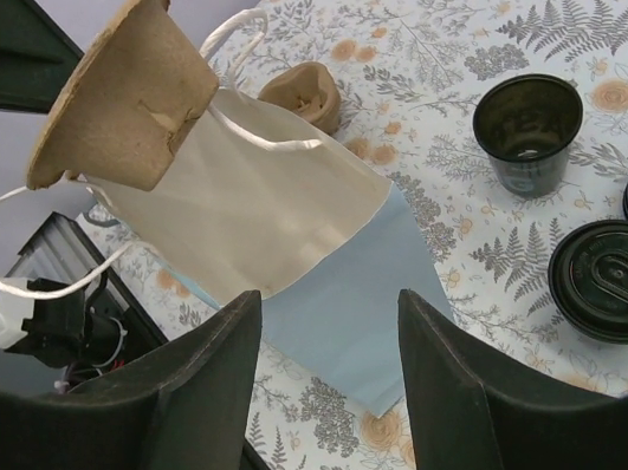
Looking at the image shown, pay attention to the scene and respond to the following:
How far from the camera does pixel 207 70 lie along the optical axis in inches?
8.01

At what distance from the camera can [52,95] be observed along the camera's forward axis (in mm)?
234

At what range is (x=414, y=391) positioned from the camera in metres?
0.117

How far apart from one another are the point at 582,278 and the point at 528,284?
0.386ft

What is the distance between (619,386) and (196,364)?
1.327 ft

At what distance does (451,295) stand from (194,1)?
65.4cm

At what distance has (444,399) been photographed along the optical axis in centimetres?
8.6

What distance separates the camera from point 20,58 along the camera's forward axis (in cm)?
22.7

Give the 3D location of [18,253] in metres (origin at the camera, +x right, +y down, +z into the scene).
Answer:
(-0.508, 0.032, 0.812)

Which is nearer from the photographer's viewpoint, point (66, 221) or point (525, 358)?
point (525, 358)

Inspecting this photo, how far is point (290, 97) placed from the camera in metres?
0.629

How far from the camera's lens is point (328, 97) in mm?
564

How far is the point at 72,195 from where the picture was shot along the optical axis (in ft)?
2.711

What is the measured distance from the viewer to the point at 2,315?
1.567ft

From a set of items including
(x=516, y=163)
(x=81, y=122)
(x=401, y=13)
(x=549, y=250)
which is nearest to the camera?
(x=81, y=122)

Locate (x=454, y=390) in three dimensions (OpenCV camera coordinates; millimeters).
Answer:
(24, 27, 79)

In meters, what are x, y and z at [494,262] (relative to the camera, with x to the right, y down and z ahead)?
(0.180, 0.028, 0.454)

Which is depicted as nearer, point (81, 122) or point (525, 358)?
point (81, 122)

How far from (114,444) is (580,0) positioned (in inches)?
25.99

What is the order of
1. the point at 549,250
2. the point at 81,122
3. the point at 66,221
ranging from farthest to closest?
the point at 66,221
the point at 549,250
the point at 81,122

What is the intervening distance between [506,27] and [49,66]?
524 mm

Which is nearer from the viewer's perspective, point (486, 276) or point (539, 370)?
point (539, 370)

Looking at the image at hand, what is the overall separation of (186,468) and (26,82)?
223mm
